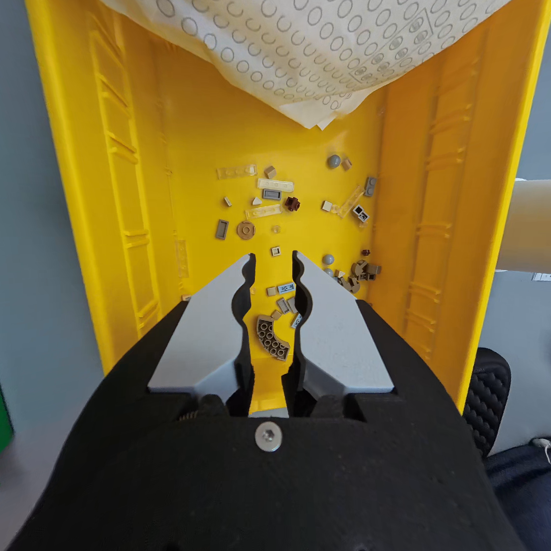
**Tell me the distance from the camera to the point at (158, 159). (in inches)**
Approximately 6.5 inches.

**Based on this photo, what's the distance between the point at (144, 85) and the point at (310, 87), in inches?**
Approximately 4.1 inches.

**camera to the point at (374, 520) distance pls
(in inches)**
Approximately 1.6 inches.

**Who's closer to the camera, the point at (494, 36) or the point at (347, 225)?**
The point at (494, 36).

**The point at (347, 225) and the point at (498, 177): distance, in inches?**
Approximately 4.2 inches.

